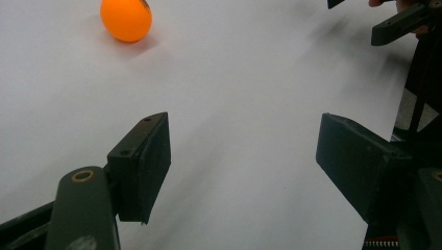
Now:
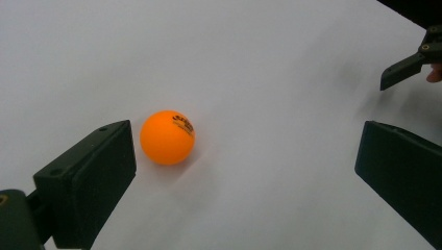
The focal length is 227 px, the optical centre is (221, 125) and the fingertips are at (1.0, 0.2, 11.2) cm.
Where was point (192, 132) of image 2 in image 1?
[148, 9]
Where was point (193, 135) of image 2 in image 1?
[150, 13]
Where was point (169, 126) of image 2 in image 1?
[130, 1]
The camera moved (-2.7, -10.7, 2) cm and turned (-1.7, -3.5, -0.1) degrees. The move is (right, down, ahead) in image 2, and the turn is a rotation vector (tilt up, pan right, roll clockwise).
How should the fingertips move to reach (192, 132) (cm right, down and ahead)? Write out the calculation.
In image 1: (148, 9)
Lens distortion: small
Without the rotation = (148, 9) rotated by (1.7, 3.5, 0.1) degrees = (162, 2)
Disparity in y = 2 − 132 = -130 px
Pixels from centre = 2 − 125 = -123 px
Depth = (focal length × move down − pixels from centre × move ahead) ÷ disparity = (227 × (-10.7) − (-123) × 2) ÷ (-130) = (-2428.9 − (-246)) ÷ (-130) = -2182.9 ÷ (-130) = 16.8 cm
Right of the camera = (x − centre x) × depth ÷ focal length = (192 − 221) × 16.8 ÷ 227 = -2.1 cm
Down from the camera = (y − centre y) × depth ÷ focal length = (132 − 125) × 16.8 ÷ 227 = 0.5 cm
Offset = (right, down, depth) − fingertips = (-2.1, 0.5, 16.8) − (1.0, 0.2, 11.2) = (-3.1, 0.3, 5.6) cm
Is that point where the fingertips would close? no
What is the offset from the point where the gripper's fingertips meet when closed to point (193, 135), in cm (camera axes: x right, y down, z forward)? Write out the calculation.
In image 1: (150, 13)
Lens distortion: small
Without the rotation = (150, 13) rotated by (1.7, 3.5, 0.1) degrees = (164, 6)
Disparity in y = 6 − 135 = -129 px
Pixels from centre = 6 − 125 = -119 px
Depth = (focal length × move down − pixels from centre × move ahead) ÷ disparity = (227 × (-10.7) − (-119) × 2) ÷ (-129) = (-2428.9 − (-238)) ÷ (-129) = -2190.9 ÷ (-129) = 17.0 cm
Right of the camera = (x − centre x) × depth ÷ focal length = (193 − 221) × 17.0 ÷ 227 = -2.1 cm
Down from the camera = (y − centre y) × depth ÷ focal length = (135 − 125) × 17.0 ÷ 227 = 0.7 cm
Offset = (right, down, depth) − fingertips = (-2.1, 0.7, 17.0) − (1.0, 0.2, 11.2) = (-3.1, 0.5, 5.8) cm
Is that point where the fingertips would close? no
